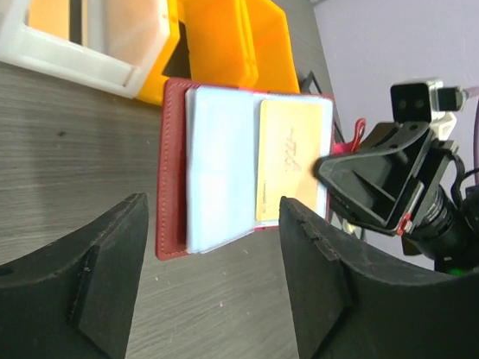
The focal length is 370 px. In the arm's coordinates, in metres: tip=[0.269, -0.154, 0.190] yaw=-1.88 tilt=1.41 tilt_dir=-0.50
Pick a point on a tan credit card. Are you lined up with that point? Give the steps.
Tan credit card: pixel (290, 119)
Going straight down, the gripper lands at: (14, 257)
Offset right in the image: about 0.102 m
Offset up in the image: about 0.091 m
Image right, in the arm's axes = (cos(yaw), sin(yaw)) = (cos(-1.88), sin(-1.88)) = (-0.304, -0.953)
Image up, in the arm's axes = (-sin(yaw), cos(yaw)) = (0.953, -0.304)
Move = offset right * image right + offset up * image up = 0.102 * (-0.304, -0.953) + 0.091 * (0.953, -0.304) = (0.056, -0.125) m
Goal = tip + move = (0.269, -0.154) + (0.056, -0.125) = (0.325, -0.279) m
Distance to move = sqrt(0.056^2 + (-0.125)^2) = 0.137 m
Lined up (within 0.02 m)? 0.137 >= 0.02, so no
